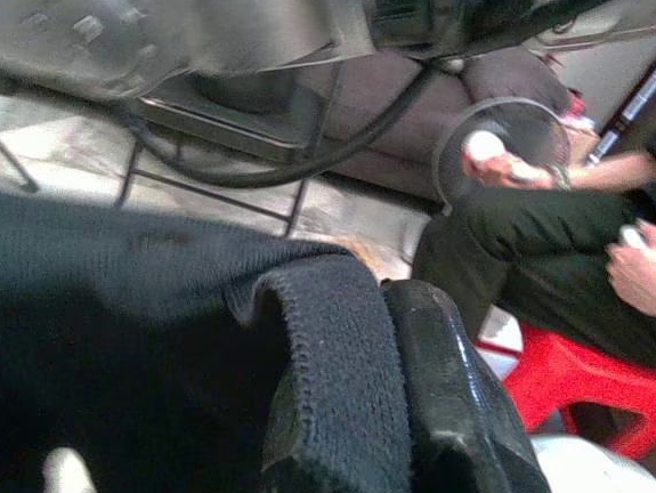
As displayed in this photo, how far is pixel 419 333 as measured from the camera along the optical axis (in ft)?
0.20

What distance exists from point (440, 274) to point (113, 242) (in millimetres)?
744

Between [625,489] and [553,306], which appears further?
[553,306]

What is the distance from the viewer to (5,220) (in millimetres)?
86

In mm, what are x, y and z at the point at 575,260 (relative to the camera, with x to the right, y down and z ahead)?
(390, 23, 723)

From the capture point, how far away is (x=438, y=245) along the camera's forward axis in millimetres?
780

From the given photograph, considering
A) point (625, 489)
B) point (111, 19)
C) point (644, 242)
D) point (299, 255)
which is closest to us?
point (299, 255)

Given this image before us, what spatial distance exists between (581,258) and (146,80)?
0.73 metres

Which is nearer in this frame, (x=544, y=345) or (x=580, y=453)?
(x=580, y=453)

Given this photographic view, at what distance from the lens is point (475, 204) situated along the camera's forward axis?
0.71 metres

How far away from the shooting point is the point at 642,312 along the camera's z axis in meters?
0.69

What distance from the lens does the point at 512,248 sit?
714mm

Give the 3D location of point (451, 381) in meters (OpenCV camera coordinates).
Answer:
(0.015, 0.017, 0.057)

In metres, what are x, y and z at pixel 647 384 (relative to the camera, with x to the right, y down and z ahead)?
(0.521, 0.224, 0.746)

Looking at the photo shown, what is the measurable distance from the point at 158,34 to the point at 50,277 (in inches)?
3.56

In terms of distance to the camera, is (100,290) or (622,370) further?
(622,370)

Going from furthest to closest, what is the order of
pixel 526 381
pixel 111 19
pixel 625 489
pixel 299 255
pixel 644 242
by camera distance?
pixel 526 381, pixel 644 242, pixel 625 489, pixel 111 19, pixel 299 255

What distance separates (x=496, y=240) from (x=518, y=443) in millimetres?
692

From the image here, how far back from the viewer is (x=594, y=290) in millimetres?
712

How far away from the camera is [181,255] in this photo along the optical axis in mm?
77

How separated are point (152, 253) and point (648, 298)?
72.1cm

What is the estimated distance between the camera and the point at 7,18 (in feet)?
0.43
